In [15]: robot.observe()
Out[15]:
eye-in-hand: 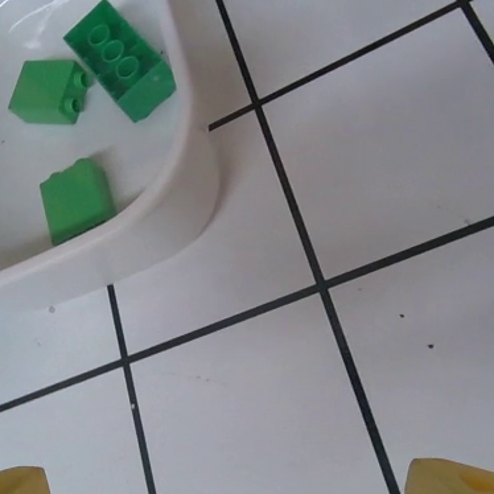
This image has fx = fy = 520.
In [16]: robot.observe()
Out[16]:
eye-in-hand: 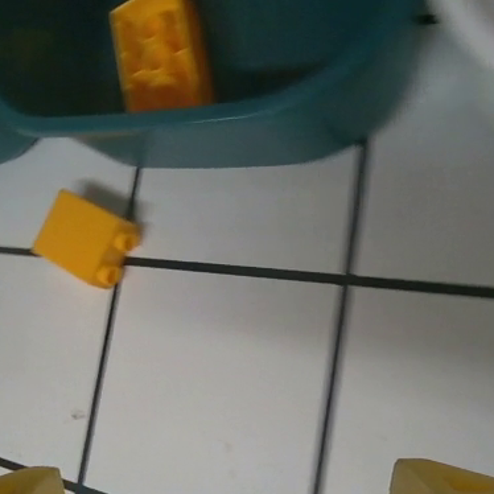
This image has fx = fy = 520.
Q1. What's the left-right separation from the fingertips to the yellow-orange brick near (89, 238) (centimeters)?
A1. 5.6 cm to the left, approximately.

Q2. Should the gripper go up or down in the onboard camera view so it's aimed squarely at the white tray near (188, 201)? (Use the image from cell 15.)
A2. Head up to aim at the white tray near (188, 201).

